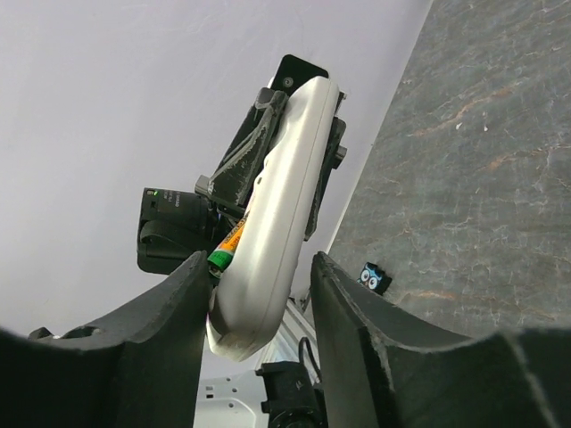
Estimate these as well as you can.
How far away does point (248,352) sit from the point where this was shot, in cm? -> roughly 12.7cm
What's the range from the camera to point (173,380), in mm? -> roughly 88mm
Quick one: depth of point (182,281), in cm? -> roughly 10.8cm
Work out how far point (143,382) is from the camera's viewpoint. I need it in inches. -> roughly 2.6in
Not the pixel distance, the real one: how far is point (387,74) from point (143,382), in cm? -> roughly 81.1cm
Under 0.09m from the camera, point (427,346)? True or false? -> true
